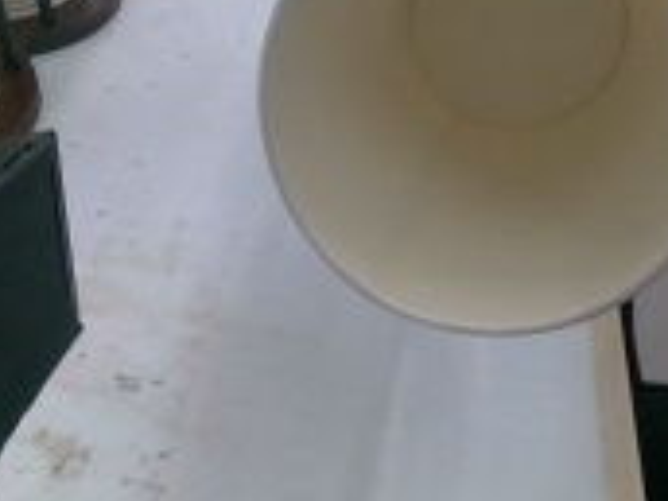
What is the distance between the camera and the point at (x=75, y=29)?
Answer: roughly 42.0 cm
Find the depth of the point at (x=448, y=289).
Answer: roughly 14.9 cm
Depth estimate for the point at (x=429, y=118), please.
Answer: roughly 19.0 cm
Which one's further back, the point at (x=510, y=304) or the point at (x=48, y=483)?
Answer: the point at (x=48, y=483)
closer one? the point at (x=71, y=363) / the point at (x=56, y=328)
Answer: the point at (x=56, y=328)
